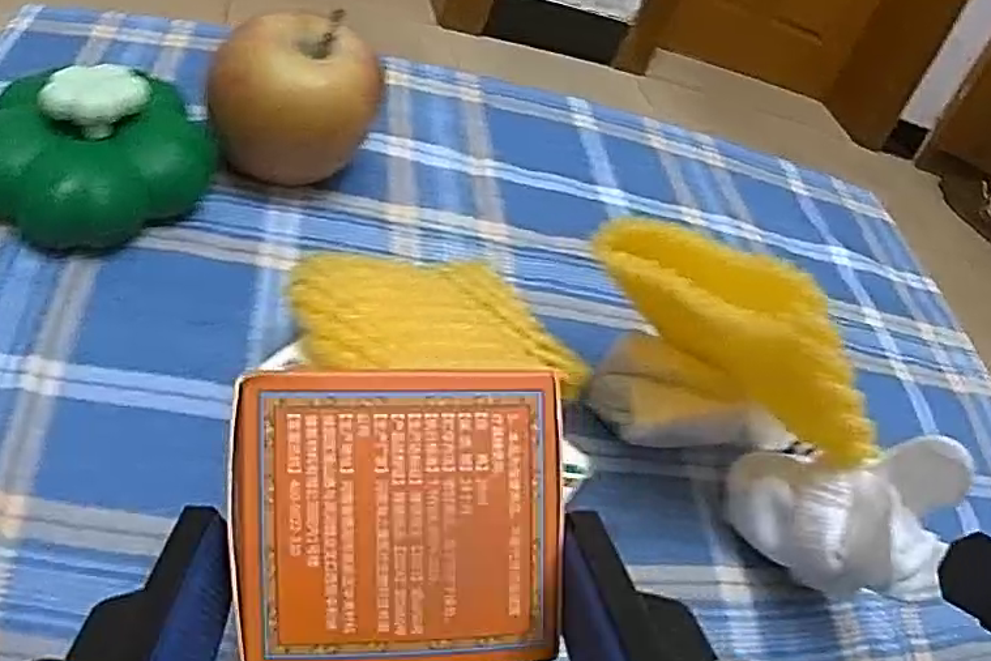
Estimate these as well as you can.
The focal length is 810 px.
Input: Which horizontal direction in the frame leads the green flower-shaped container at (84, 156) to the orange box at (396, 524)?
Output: Right.
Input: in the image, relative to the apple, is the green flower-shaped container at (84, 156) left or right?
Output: Left.
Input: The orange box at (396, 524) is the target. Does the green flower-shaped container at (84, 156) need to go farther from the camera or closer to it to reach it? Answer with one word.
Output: Closer.
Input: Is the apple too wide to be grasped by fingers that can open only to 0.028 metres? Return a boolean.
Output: True
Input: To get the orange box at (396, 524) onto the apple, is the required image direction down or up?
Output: Up.
